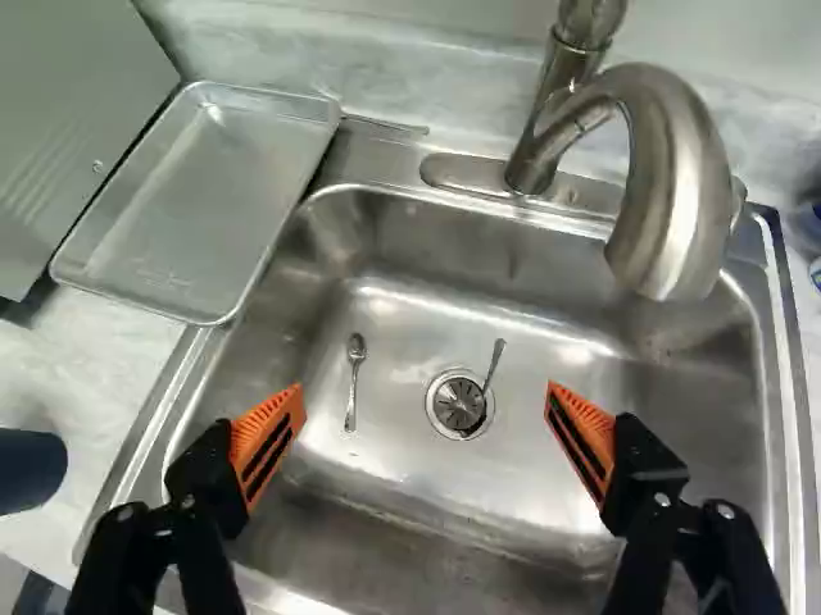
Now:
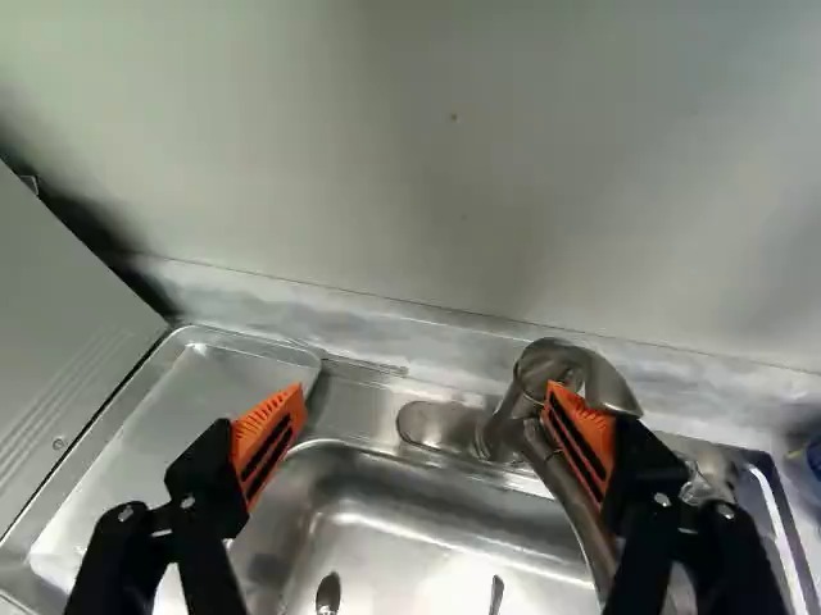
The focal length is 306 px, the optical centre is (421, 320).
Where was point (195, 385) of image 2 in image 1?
[215, 141]
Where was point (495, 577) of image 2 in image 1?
[500, 339]
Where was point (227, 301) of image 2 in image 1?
[236, 44]
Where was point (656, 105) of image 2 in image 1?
out of view
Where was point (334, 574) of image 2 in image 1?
[360, 334]
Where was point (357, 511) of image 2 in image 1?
[378, 286]
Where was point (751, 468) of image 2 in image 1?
[757, 217]
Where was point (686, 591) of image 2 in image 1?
[674, 312]
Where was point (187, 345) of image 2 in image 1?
[201, 104]
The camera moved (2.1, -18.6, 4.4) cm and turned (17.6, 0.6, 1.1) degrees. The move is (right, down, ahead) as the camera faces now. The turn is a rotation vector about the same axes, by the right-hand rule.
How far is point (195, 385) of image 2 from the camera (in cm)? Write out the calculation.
Match in image 1: (215, 141)
Lens distortion: small
Without the rotation = (215, 141) rotated by (-17.6, -0.6, -1.1) degrees = (232, 254)
Parallax in y = 254 − 385 = -131 px
Pixels from centre = 254 − 320 = -66 px
Depth = (focal length × move down − pixels from centre × move ahead) / parallax = (306 × (-18.6) − (-66) × 4.4) / (-131) = (-5691.6 − (-290.4)) / (-131) = -5401.2 / (-131) = 41.2 cm
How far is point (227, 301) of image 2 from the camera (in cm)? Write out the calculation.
Match in image 1: (236, 44)
Lens distortion: too large to triangulate
Depth ≈ 40.8 cm
